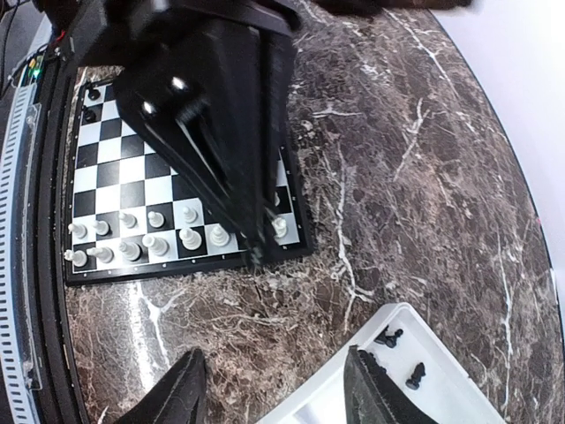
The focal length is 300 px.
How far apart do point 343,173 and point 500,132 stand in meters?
0.337

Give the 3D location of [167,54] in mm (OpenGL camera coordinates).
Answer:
(-36, 53, -89)

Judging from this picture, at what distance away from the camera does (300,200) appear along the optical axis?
330mm

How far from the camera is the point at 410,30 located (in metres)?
0.474

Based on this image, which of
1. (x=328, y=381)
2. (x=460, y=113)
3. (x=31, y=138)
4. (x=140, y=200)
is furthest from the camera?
(x=460, y=113)

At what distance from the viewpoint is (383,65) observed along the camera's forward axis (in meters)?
0.430

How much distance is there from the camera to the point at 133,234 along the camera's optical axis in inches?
11.83

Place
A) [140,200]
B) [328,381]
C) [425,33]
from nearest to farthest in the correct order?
[328,381] → [140,200] → [425,33]

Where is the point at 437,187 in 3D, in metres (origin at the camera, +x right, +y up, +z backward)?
(0.223, 0.034, -0.372)

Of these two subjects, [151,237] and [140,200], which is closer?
[151,237]

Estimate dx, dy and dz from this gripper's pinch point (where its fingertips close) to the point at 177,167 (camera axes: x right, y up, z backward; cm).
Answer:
(-4.0, 7.1, -2.7)

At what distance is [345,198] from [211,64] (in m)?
0.289

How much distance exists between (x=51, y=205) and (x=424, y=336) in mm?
472

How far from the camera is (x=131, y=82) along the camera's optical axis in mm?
102

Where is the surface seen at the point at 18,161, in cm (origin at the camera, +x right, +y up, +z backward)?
(-36.9, 7.4, -32.3)

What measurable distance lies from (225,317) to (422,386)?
9.72 inches

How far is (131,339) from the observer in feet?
0.928

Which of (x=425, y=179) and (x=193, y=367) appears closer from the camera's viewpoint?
(x=193, y=367)

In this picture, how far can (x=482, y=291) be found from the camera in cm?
33.4

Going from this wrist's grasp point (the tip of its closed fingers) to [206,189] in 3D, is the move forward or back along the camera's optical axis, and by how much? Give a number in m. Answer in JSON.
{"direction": "forward", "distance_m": 0.027}

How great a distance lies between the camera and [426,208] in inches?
14.22

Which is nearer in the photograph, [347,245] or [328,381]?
[328,381]

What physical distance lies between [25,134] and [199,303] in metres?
0.364

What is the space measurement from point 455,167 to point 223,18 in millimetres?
414

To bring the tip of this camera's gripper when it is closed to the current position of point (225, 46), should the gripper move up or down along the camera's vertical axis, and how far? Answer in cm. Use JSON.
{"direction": "up", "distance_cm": 10.4}

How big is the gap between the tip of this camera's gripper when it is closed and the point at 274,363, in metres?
0.225

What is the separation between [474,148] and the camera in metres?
0.402
